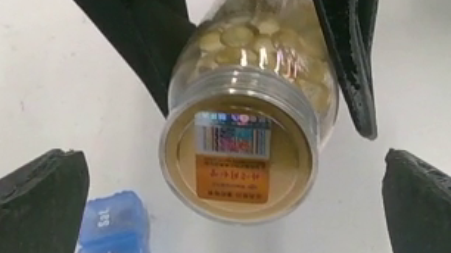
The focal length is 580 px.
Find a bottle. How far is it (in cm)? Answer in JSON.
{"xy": [254, 88], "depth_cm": 13.7}
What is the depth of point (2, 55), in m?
0.487
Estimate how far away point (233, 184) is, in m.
0.144
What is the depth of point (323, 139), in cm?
15.7
